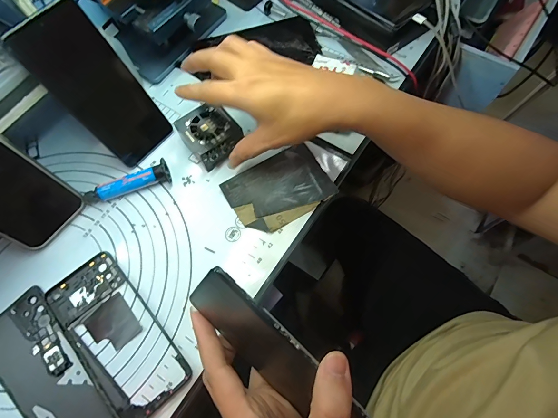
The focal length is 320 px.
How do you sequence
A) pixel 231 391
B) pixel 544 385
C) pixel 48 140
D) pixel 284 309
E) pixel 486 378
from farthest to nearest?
pixel 284 309, pixel 48 140, pixel 486 378, pixel 544 385, pixel 231 391

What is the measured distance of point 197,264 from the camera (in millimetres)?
331

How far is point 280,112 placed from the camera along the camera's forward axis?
27.0cm

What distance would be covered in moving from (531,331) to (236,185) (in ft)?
1.06

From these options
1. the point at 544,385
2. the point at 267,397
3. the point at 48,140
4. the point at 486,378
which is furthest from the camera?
the point at 48,140

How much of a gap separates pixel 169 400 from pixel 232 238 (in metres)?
0.16

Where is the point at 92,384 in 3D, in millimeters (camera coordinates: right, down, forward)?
(-170, 160, 288)

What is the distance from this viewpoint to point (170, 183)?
365mm

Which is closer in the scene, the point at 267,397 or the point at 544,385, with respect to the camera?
the point at 267,397

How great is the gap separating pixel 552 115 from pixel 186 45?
152.0cm

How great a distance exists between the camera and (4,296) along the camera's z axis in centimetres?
32.1

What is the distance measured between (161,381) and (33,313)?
14.8 centimetres

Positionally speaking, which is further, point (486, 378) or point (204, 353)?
point (486, 378)

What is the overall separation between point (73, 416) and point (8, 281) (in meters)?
0.15

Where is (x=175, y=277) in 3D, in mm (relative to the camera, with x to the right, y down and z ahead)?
(-106, 71, 326)

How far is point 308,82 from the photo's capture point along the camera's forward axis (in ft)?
0.88

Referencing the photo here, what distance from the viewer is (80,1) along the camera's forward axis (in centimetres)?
38.6

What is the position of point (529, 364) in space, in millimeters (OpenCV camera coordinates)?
(219, 137, 278)

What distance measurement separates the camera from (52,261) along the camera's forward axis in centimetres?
33.1

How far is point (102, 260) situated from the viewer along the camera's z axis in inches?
13.06

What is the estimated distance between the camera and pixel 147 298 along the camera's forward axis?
317mm

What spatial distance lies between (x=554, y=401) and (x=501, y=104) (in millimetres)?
1287

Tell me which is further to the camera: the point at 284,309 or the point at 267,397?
the point at 284,309
